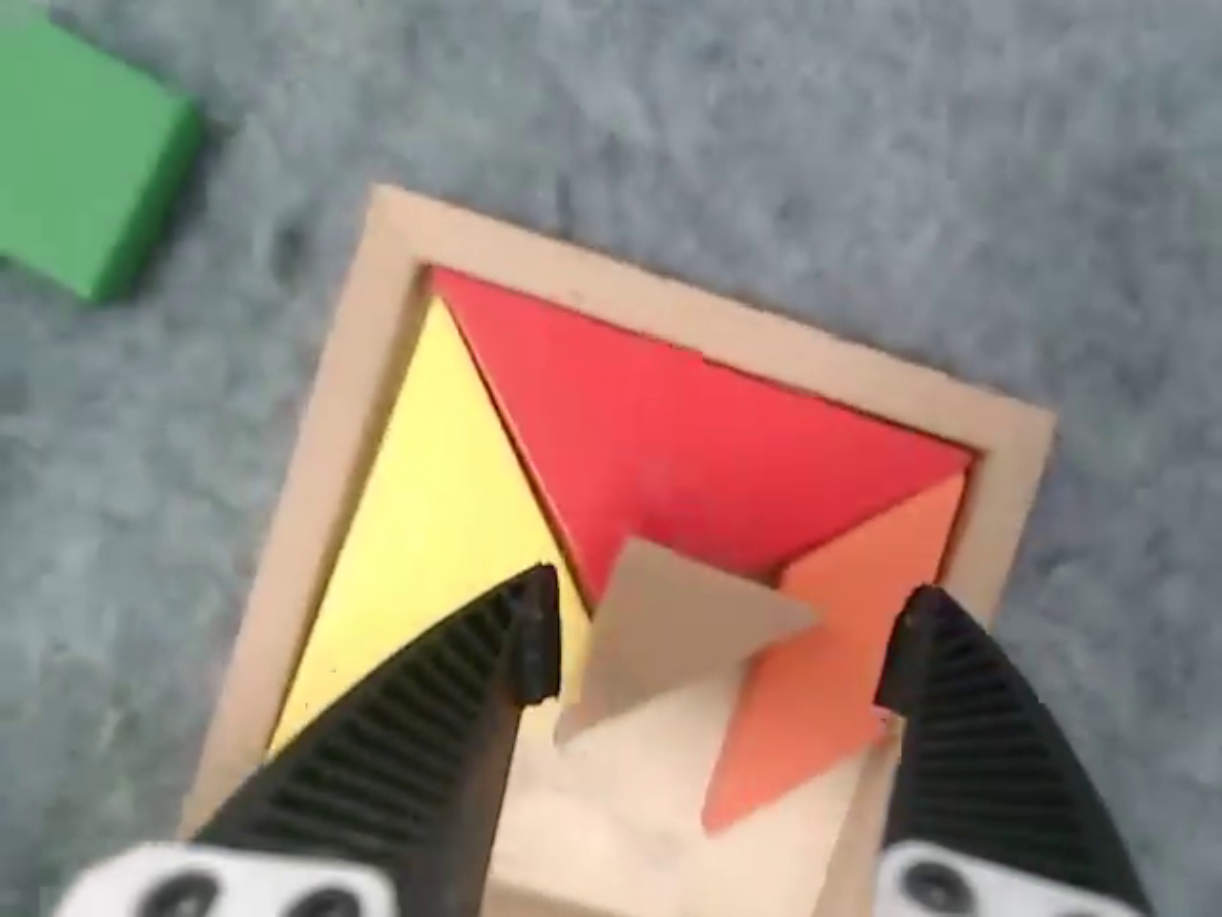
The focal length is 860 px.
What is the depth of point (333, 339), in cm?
14.3
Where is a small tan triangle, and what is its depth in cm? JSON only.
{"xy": [676, 619], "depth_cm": 14.0}
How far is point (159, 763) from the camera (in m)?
0.155
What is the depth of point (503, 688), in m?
0.106
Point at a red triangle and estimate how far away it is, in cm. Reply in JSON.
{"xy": [676, 449], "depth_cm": 14.4}
